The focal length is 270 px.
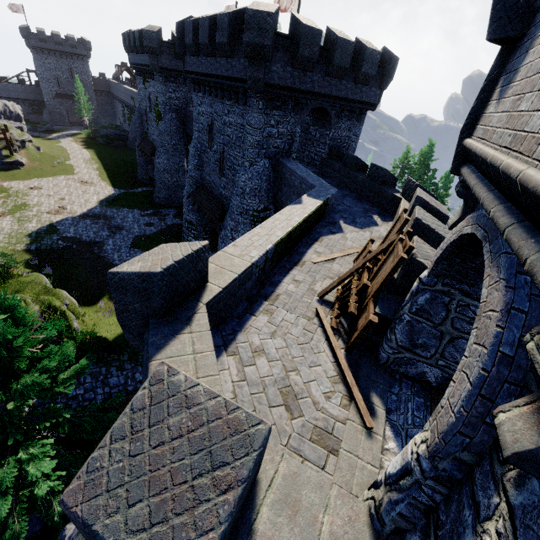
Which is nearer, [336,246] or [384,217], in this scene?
[336,246]

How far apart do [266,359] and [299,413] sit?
122 cm

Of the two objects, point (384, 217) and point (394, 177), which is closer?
point (384, 217)

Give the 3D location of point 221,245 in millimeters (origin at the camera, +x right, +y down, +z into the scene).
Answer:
(-3714, -1906, 20672)

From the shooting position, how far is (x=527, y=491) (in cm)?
154

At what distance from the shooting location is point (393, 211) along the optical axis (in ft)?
47.1

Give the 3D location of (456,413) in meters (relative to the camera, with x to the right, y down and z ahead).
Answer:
(1.42, 1.09, 2.05)

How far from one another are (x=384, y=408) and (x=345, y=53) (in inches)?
726

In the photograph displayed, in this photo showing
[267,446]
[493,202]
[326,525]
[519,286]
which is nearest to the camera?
[519,286]

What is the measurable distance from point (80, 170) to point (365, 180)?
41815 millimetres

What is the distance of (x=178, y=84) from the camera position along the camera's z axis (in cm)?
2939

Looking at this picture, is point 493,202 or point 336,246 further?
point 336,246

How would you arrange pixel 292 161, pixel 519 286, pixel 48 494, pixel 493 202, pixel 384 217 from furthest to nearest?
pixel 292 161 > pixel 384 217 > pixel 48 494 > pixel 493 202 > pixel 519 286

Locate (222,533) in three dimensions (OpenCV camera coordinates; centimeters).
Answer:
(-37, 206, 211)

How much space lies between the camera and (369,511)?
9.36ft

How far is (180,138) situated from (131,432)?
35299mm

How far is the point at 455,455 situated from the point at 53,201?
38640mm

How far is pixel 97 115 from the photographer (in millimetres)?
66188

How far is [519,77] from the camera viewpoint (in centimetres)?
297

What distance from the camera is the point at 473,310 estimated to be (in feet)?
14.9

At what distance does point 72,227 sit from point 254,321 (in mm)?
27494

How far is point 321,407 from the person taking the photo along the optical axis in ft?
16.1

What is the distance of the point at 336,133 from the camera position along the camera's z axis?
19531mm
